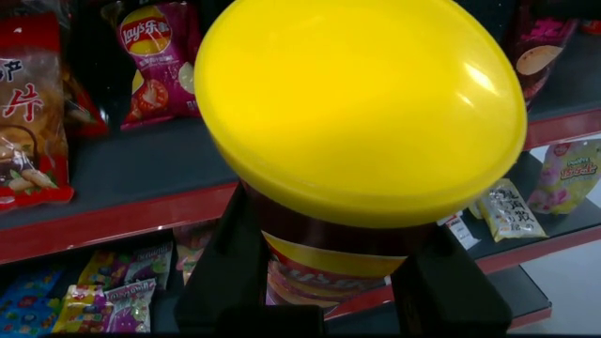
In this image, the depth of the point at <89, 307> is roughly 68.4 cm.
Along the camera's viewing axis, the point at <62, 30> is 44.2 cm out.
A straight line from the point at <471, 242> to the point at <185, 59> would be 74.7 cm long.
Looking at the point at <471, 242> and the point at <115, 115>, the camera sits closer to the point at <115, 115>.
